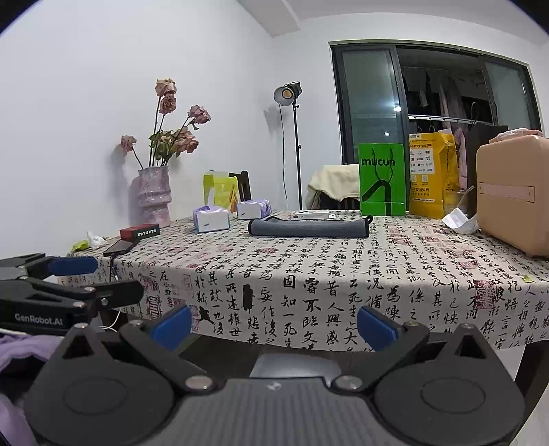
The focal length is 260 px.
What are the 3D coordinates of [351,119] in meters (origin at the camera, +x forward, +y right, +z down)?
(2.201, 0.728, -1.244)

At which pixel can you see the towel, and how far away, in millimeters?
(309,228), 592 millimeters

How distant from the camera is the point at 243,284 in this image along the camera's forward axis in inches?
15.17

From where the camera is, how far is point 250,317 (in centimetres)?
39.0

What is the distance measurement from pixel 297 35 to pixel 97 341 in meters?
2.954

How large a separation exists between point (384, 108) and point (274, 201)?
1442 millimetres

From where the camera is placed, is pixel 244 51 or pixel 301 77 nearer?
pixel 244 51

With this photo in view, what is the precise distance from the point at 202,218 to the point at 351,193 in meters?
1.267

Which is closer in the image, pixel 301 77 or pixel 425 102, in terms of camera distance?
pixel 301 77

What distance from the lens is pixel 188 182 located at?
122.6cm

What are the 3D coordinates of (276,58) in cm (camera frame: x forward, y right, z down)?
(210.8, -0.3, -192.9)

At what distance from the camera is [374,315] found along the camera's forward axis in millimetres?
114

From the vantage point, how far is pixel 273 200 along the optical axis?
2146 millimetres

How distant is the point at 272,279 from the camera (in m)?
0.367

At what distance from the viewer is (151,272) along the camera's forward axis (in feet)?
1.510

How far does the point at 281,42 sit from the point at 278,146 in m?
1.243

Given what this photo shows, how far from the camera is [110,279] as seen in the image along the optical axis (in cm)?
51.5

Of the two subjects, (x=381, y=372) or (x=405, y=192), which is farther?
(x=405, y=192)
